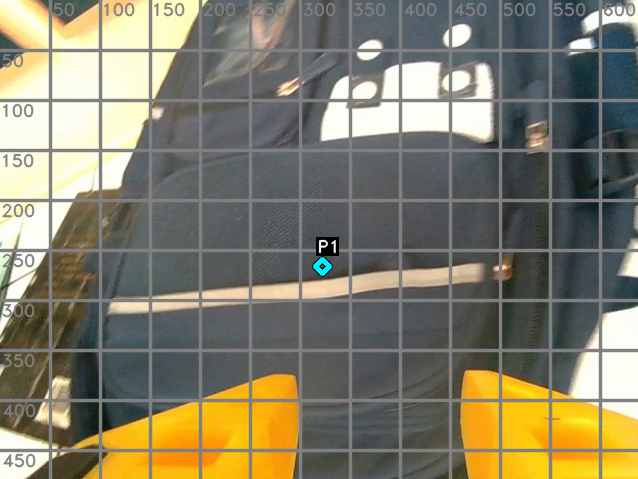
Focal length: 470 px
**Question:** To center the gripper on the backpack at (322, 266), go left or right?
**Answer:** left

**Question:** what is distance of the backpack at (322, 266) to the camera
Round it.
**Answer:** About 24 cm.

